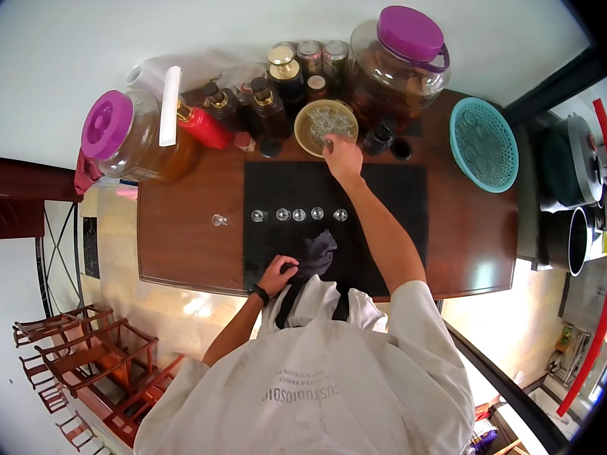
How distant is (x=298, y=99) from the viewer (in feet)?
1.90

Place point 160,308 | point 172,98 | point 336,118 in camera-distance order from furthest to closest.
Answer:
point 160,308 > point 336,118 > point 172,98

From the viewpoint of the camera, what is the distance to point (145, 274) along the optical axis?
67.7cm

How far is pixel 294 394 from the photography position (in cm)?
22.0

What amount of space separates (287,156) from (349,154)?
23.0 centimetres

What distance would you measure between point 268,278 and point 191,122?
0.43 meters

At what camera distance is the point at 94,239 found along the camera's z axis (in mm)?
1533

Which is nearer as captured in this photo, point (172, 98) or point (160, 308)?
point (172, 98)

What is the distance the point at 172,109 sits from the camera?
1.269ft

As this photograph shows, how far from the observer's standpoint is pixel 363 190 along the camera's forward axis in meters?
0.45

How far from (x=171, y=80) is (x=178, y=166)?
26.5cm

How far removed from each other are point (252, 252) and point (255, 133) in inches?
13.94

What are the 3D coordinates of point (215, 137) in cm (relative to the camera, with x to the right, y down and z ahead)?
(-23.6, -24.8, 57.6)

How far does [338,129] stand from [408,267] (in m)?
0.41

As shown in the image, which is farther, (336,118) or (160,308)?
(160,308)

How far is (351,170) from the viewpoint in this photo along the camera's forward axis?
0.46m

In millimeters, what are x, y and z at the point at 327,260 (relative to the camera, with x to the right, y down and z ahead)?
(62, 86, 609)

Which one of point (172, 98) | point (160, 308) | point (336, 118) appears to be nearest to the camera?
point (172, 98)

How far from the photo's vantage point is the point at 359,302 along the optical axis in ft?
1.61

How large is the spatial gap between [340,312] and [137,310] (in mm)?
1817

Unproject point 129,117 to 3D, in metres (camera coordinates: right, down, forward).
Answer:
(-0.363, -0.236, 0.351)

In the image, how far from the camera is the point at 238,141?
1.861 ft
